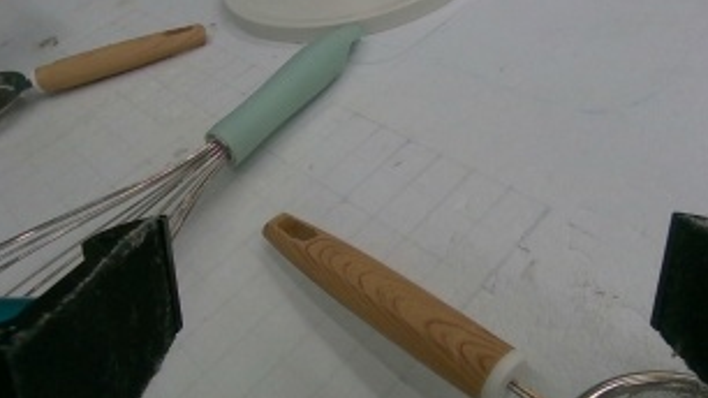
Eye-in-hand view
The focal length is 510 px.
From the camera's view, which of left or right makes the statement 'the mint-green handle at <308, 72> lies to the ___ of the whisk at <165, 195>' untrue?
left
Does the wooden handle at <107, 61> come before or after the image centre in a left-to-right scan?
before
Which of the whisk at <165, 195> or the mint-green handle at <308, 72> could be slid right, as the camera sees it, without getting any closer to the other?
the mint-green handle
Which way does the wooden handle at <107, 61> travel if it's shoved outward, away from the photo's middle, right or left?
left
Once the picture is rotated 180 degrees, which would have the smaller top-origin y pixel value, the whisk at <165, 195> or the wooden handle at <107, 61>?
the whisk
